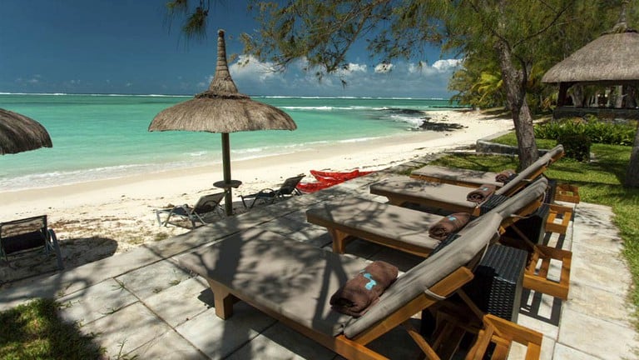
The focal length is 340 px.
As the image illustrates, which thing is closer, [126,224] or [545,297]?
[545,297]

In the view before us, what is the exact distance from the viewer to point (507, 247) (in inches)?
98.6

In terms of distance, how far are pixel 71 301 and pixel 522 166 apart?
800 cm

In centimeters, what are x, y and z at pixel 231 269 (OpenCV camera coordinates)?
(-65, 66, 250)

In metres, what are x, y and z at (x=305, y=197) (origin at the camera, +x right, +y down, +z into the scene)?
(-0.23, 0.29, 5.72)

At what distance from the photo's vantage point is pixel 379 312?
1.71m

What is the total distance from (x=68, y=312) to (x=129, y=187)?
8743 millimetres

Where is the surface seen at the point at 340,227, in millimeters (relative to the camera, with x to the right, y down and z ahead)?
(220, 496, 3494)

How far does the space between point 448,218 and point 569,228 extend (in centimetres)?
228

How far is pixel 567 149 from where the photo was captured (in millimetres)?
9109

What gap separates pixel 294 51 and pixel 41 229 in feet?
14.1

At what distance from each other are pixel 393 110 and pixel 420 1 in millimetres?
67513

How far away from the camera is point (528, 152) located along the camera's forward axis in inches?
284

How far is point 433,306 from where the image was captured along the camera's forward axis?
213cm

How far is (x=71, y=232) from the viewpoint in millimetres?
5984

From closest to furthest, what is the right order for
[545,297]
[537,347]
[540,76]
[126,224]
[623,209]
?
[537,347]
[545,297]
[623,209]
[126,224]
[540,76]

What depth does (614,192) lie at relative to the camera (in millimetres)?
6074

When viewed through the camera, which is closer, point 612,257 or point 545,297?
point 545,297

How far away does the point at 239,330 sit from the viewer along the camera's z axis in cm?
243

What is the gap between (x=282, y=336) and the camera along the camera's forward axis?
2395 millimetres

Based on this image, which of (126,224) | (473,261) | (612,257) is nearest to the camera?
(473,261)

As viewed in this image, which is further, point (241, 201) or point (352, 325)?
point (241, 201)

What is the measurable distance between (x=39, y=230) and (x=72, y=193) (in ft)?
20.9
